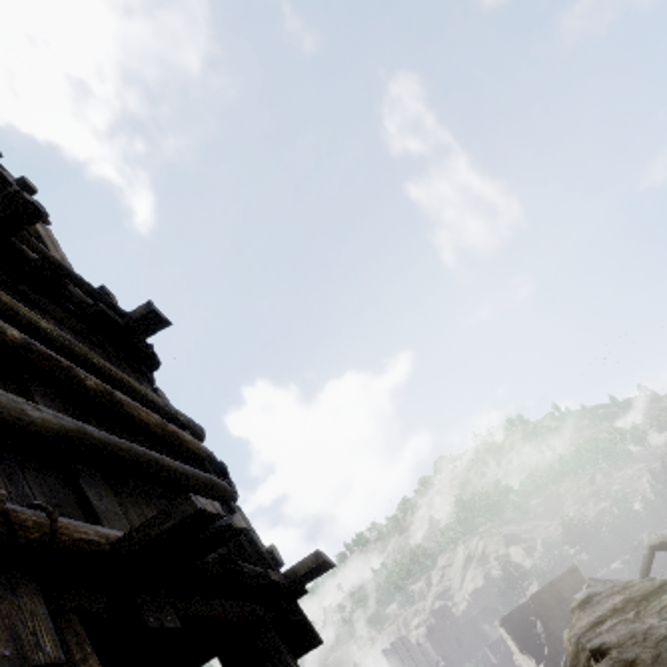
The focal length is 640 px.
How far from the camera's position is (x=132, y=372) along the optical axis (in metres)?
6.41

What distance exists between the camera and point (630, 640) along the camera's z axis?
13.6ft

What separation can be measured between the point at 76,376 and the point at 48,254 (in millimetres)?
2067

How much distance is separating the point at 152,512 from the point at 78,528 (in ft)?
5.16

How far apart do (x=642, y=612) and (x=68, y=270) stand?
5.92 meters

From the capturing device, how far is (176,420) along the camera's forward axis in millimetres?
6095

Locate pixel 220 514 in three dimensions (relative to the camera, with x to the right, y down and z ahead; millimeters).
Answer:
(-552, 931, 3234)

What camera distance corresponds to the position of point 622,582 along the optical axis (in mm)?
5835

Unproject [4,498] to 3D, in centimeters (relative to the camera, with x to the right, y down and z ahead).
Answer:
(-116, 62, 244)

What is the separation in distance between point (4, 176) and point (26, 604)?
3.19 meters

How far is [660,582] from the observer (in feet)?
18.3

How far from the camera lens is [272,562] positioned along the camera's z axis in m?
5.59

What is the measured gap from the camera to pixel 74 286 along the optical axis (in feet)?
21.0

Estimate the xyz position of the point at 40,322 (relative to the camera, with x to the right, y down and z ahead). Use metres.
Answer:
(-1.85, -0.02, 4.53)

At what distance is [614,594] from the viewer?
5.62 metres

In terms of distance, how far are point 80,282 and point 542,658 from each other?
4668 centimetres

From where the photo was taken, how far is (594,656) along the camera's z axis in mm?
4183
